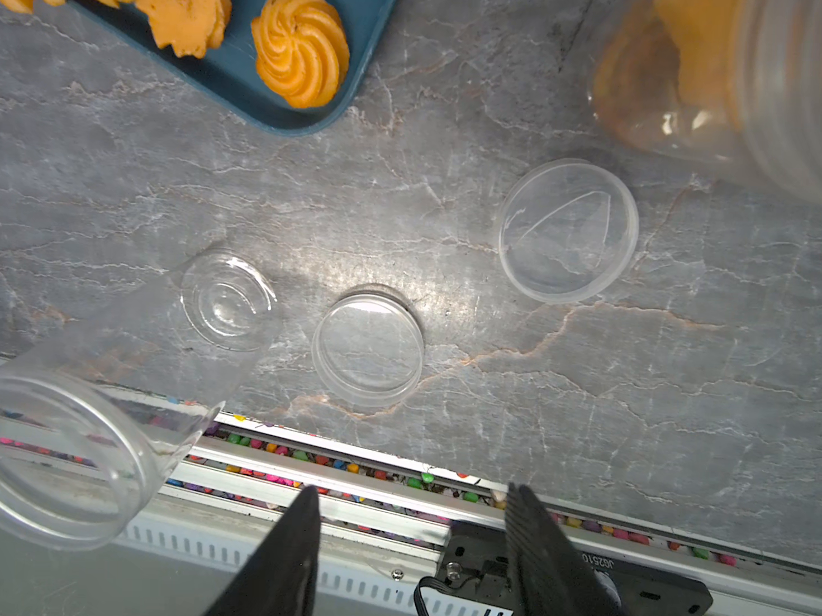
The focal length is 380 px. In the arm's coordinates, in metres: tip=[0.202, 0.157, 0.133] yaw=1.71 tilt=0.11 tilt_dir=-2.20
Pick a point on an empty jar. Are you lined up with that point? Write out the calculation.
Empty jar: at (76, 425)
Where the gripper would land: (431, 303)
Offset right in the picture ~ -0.107 m
Offset up in the picture ~ 0.004 m
Picture right, in the arm's axes = (cos(yaw), sin(yaw)) = (cos(1.71), sin(1.71)) = (-0.139, 0.990)
Picture up, in the arm's axes = (-sin(yaw), cos(yaw)) = (-0.990, -0.139)
Move = offset right * picture right + offset up * picture up = -0.107 * (-0.139, 0.990) + 0.004 * (-0.990, -0.139) = (0.011, -0.106) m
New position = tip + move = (0.202, 0.157) + (0.011, -0.106) = (0.213, 0.051) m
Distance to move = sqrt(0.011**2 + (-0.106)**2) = 0.107 m
Lined up (within 0.02 m)? 0.107 >= 0.02, so no
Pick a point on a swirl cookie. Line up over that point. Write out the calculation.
Swirl cookie: at (302, 52)
Where the gripper would land: (431, 303)
Offset right in the picture ~ -0.057 m
Offset up in the picture ~ 0.111 m
Picture right, in the arm's axes = (cos(yaw), sin(yaw)) = (cos(1.71), sin(1.71)) = (-0.139, 0.990)
Picture up, in the arm's axes = (-sin(yaw), cos(yaw)) = (-0.990, -0.139)
Move = offset right * picture right + offset up * picture up = -0.057 * (-0.139, 0.990) + 0.111 * (-0.990, -0.139) = (-0.102, -0.072) m
New position = tip + move = (0.202, 0.157) + (-0.102, -0.072) = (0.100, 0.085) m
Distance to move = sqrt((-0.102)**2 + (-0.072)**2) = 0.125 m
Lined up before moving (within 0.02 m)? 0.125 >= 0.02, so no
